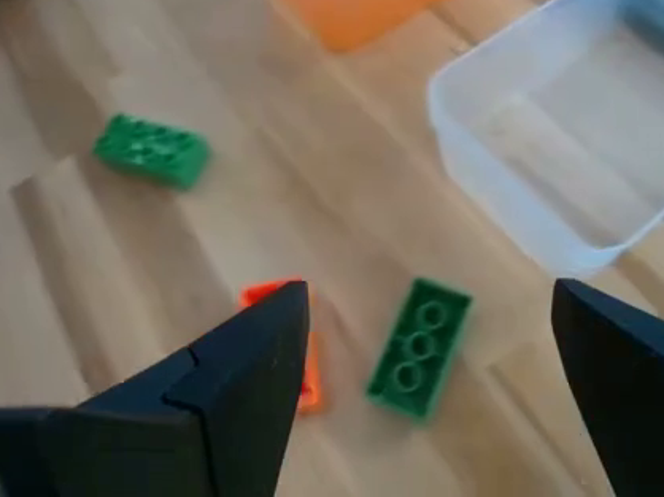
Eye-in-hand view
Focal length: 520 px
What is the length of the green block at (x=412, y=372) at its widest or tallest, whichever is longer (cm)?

The length of the green block at (x=412, y=372) is about 6.3 cm.

